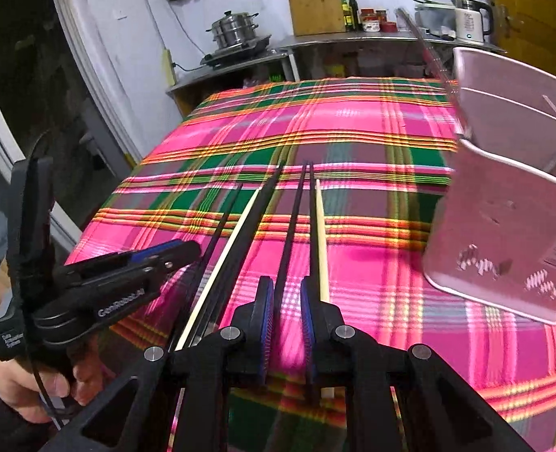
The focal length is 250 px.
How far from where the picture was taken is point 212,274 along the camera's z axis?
0.208 m

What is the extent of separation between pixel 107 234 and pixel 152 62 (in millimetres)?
1235

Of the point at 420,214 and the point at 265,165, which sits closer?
the point at 420,214

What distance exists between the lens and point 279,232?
8.65 inches

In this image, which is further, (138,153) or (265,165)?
(138,153)

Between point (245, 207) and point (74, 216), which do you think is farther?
point (74, 216)

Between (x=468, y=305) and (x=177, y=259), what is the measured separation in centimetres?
21.7

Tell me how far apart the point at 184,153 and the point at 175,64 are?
3.971 ft

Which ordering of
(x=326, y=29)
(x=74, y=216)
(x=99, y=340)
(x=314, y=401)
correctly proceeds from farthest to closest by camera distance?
(x=74, y=216)
(x=326, y=29)
(x=99, y=340)
(x=314, y=401)

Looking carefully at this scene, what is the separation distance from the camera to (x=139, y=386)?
0.052m

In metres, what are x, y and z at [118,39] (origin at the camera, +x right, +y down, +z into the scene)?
(-0.814, -0.929, 0.790)

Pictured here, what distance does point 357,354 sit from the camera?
67mm

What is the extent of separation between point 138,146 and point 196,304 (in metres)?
1.293

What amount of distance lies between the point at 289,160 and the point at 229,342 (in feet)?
0.793

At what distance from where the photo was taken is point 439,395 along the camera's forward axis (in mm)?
45

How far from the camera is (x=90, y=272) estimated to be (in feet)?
0.507

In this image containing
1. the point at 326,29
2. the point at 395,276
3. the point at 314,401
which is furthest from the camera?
the point at 326,29

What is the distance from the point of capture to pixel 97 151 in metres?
2.003

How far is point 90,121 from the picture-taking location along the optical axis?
1392 millimetres

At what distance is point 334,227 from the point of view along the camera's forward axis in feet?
0.674

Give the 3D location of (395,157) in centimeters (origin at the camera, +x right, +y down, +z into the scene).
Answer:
(12.7, -7.4, 24.3)

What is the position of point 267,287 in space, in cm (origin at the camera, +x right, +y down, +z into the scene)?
(-0.5, 2.8, 11.1)

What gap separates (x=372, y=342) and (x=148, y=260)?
15.1 cm
